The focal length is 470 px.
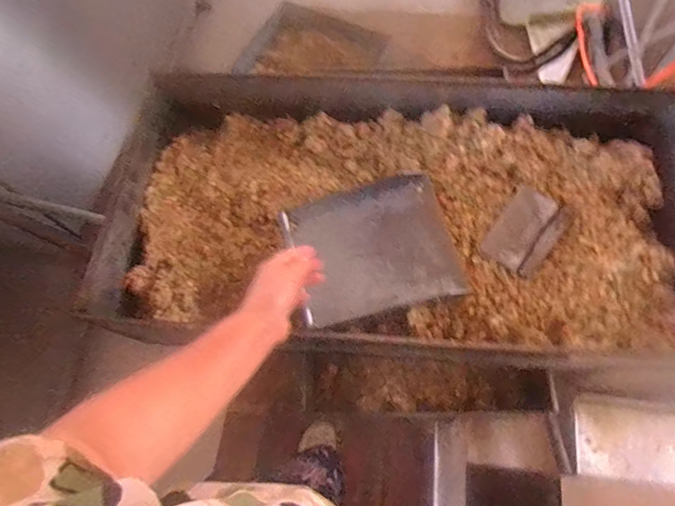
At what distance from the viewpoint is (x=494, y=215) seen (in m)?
0.79

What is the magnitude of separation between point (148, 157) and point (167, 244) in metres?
0.18

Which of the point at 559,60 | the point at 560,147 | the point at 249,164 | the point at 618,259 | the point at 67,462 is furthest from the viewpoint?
the point at 559,60

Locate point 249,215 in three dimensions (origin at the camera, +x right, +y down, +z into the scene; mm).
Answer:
(-156, -68, 846)

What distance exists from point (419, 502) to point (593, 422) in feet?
1.94

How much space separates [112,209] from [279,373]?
801mm

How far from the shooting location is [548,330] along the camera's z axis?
715 millimetres

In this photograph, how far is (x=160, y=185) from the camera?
85.2 centimetres

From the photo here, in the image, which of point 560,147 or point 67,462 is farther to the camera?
point 560,147

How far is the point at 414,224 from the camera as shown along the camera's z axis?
0.79 meters

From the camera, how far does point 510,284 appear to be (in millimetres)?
751

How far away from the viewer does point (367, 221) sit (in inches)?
31.63

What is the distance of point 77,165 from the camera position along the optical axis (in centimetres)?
118.6

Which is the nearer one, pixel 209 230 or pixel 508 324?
pixel 508 324

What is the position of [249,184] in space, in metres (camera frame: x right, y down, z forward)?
(-0.160, -0.126, 0.864)

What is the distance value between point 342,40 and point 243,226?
1.10 m

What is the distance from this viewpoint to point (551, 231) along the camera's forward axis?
76.3cm

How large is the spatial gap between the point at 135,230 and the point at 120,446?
446 mm

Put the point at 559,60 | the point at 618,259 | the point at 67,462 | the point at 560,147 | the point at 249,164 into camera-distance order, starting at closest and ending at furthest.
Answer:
1. the point at 67,462
2. the point at 618,259
3. the point at 560,147
4. the point at 249,164
5. the point at 559,60

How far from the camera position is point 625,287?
692 millimetres

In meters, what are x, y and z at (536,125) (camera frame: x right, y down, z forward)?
(0.358, -0.229, 0.817)

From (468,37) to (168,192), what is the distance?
71.25 inches

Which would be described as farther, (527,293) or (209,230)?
(209,230)
